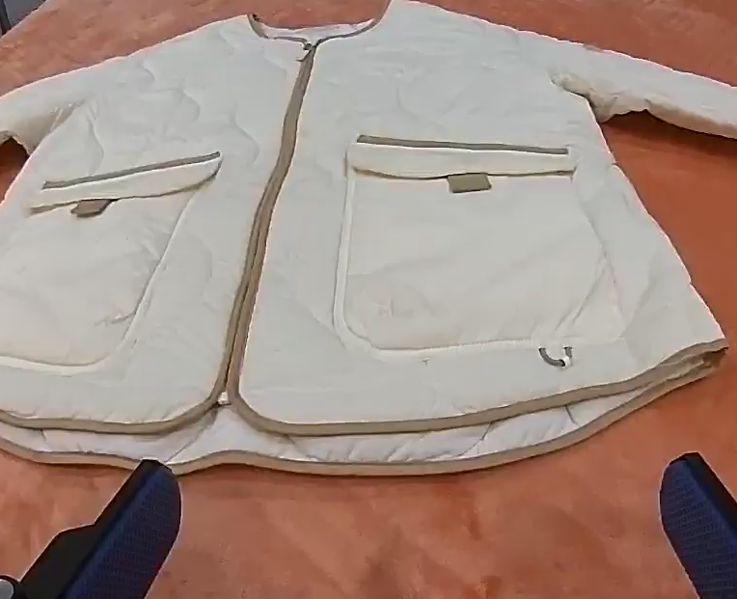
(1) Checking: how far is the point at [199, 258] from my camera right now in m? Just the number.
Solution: 0.363
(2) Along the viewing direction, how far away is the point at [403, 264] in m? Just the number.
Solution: 0.341
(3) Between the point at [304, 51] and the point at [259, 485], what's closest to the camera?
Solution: point at [259, 485]
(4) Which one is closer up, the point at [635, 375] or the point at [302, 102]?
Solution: point at [635, 375]
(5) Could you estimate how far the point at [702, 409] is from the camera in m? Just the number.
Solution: 0.274
